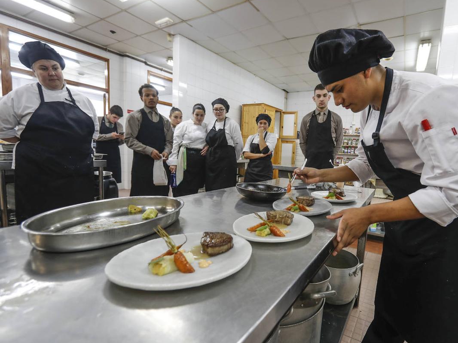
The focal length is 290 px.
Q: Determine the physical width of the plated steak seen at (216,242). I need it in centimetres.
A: 6.9 cm
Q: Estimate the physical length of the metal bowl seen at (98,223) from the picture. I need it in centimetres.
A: 41.7 cm
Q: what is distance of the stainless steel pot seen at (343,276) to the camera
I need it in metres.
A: 1.223 m
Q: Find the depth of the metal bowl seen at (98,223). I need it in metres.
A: 0.818 m
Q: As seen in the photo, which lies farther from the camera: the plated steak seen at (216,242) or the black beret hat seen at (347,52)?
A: The black beret hat
